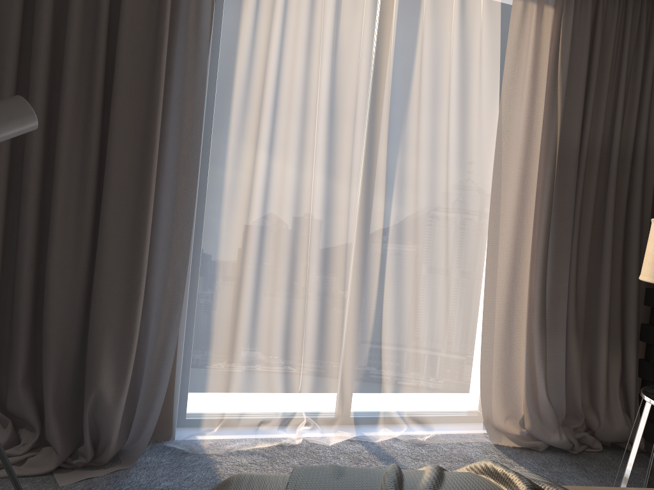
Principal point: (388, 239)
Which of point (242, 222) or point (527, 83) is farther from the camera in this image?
point (527, 83)

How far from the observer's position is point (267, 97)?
260 cm

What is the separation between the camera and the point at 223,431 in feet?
8.65

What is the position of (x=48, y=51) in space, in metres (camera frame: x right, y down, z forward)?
(-1.34, -0.74, 2.20)

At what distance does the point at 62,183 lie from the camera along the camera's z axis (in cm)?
221

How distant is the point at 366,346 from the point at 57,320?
4.39 feet

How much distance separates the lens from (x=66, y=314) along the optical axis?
2240mm

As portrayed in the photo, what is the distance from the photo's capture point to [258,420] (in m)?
2.70

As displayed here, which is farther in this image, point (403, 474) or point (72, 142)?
point (72, 142)

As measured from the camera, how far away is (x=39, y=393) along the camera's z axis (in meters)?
2.29

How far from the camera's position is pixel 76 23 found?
7.29ft

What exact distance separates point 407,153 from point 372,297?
2.40ft

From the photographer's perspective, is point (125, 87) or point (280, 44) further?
point (280, 44)

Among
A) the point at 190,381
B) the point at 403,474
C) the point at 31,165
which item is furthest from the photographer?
the point at 190,381

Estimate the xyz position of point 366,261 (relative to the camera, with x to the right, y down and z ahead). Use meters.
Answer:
(-0.11, 0.11, 2.76)

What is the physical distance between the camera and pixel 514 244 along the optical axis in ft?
9.75

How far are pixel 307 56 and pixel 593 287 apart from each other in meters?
1.95

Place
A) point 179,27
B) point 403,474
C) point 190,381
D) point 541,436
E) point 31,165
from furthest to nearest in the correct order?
point 541,436, point 190,381, point 179,27, point 31,165, point 403,474

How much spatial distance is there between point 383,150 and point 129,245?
1199 mm

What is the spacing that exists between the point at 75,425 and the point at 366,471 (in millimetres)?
1658

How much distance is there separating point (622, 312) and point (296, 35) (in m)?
2.28

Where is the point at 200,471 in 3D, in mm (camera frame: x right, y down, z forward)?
(-785, 967, 2335)

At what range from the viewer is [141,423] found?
2398 mm
